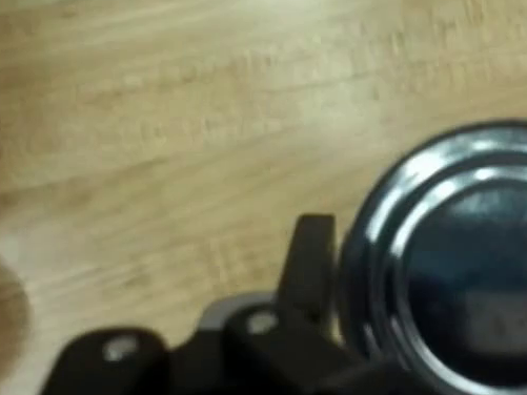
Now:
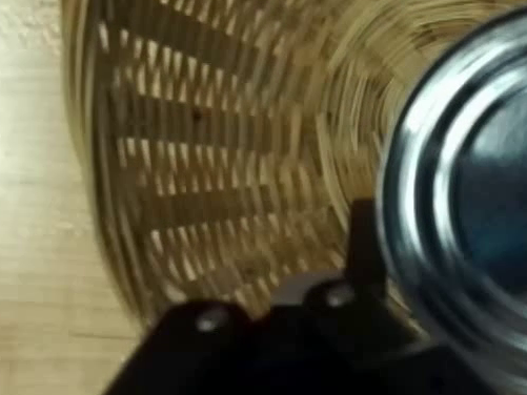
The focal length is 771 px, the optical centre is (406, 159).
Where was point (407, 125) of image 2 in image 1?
moved
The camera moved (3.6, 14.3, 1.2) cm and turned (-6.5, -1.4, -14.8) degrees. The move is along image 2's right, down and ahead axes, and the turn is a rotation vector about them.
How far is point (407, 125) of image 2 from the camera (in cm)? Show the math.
Match in image 1: it moved, so can't triangulate
Estimated depth ≈ 12.4 cm
